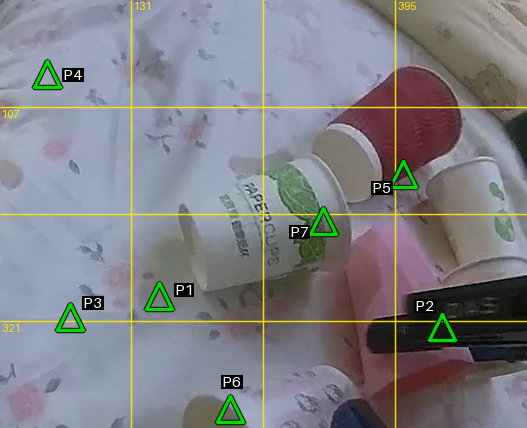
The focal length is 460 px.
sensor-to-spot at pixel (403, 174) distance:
359 millimetres
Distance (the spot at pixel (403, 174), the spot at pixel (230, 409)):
248 millimetres
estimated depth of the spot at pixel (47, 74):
314 millimetres
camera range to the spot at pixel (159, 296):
254 millimetres
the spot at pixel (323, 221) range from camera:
251 millimetres
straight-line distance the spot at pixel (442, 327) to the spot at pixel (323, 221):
95 millimetres
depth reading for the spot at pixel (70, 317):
227 millimetres
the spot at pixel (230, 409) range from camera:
175 millimetres
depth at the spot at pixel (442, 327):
176 millimetres
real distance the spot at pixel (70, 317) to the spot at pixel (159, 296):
52 millimetres
